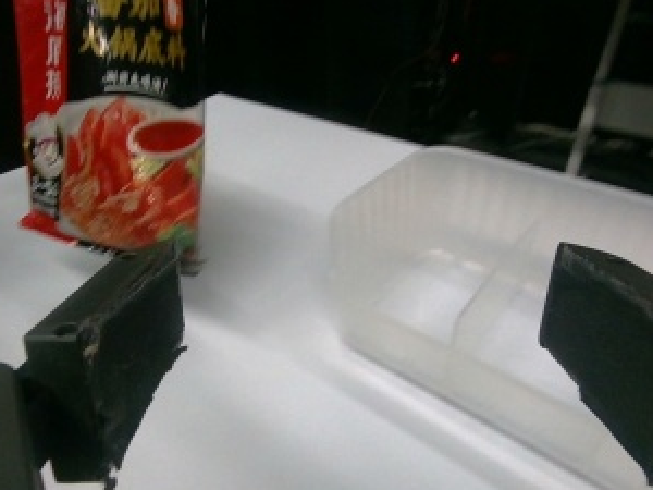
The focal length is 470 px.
The range from the camera to the point at (580, 449) is 22.5 centimetres.
The range from the camera to the point at (625, 286) is 7.8 centimetres.
The range from the camera to the point at (373, 162) is 54.5 centimetres.
The range from the camera to the point at (508, 62) is 210.1 centimetres.
